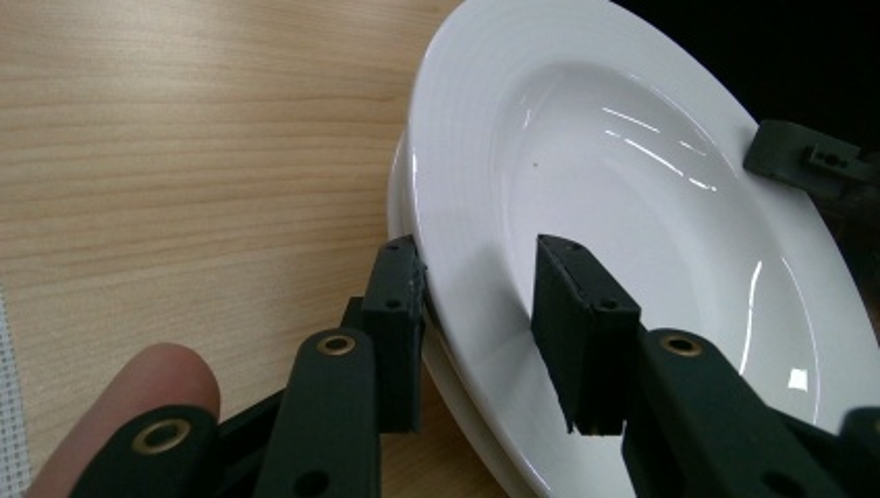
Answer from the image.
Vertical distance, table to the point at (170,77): 0.0 inches
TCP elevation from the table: 2.0 inches
